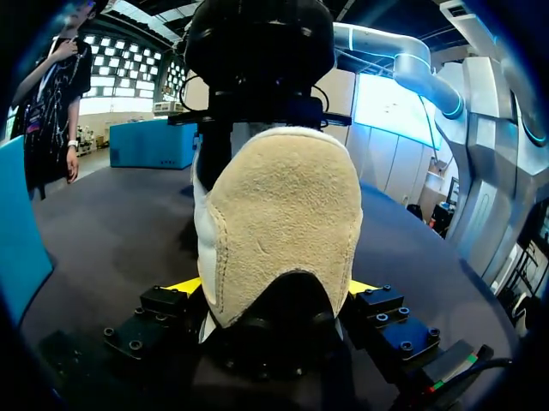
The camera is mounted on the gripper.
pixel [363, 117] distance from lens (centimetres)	167.2
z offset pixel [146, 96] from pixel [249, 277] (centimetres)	349.3
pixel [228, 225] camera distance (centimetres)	6.1
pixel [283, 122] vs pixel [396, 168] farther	pixel [396, 168]
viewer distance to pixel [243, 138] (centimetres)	12.3
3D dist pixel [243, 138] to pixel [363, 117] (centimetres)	211.2
